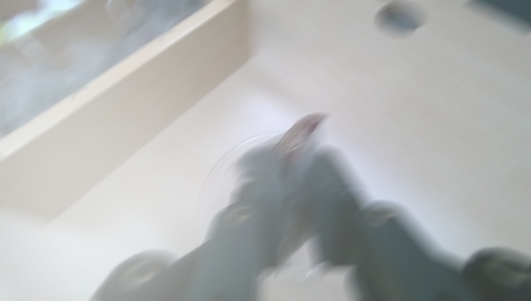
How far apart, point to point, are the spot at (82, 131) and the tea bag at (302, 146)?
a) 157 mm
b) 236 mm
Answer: a
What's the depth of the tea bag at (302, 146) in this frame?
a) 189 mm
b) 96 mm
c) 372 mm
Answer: b
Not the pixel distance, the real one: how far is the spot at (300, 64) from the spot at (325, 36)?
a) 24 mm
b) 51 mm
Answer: b
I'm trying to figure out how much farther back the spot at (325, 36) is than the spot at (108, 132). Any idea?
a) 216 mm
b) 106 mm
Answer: b
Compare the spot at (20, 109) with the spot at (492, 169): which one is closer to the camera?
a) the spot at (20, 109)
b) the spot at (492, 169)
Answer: a
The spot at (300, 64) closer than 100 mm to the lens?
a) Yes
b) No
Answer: b
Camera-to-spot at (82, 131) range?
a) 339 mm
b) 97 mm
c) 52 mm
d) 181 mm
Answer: d
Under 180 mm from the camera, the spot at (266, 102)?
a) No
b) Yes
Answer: a
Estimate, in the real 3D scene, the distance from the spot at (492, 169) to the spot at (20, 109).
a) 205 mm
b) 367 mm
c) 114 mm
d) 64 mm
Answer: b
